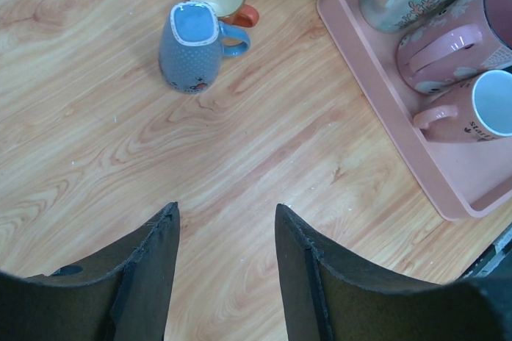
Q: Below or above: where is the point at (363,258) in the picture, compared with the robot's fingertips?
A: In the picture, the point at (363,258) is below the robot's fingertips.
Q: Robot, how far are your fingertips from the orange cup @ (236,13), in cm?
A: The gap from the gripper tips to the orange cup @ (236,13) is around 25.6 cm.
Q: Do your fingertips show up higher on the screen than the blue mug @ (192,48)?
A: No.
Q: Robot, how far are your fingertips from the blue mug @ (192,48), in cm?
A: The gap from the gripper tips to the blue mug @ (192,48) is around 18.8 cm.
